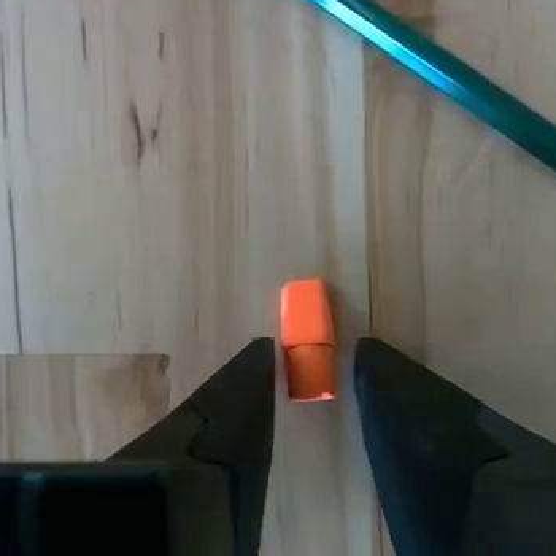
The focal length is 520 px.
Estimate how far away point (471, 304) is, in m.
0.106
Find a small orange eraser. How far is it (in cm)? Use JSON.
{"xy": [308, 328], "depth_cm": 10.0}
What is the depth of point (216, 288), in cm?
11.1
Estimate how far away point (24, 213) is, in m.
0.115
